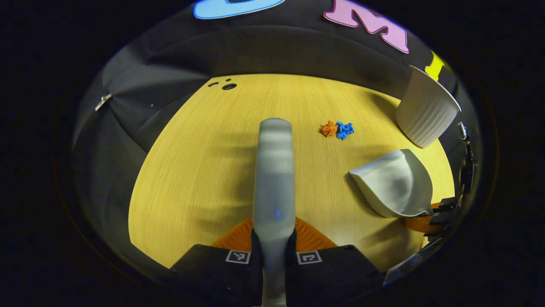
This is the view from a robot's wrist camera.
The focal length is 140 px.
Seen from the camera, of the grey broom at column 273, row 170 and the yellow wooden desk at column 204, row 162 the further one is the yellow wooden desk.
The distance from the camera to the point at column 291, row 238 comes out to 9 centimeters.
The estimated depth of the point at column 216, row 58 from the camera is 37 centimeters.
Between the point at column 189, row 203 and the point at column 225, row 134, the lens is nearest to the point at column 189, row 203.
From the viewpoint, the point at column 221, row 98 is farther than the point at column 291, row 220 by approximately 27 centimeters.
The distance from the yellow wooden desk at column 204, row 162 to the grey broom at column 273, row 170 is 18 centimeters.
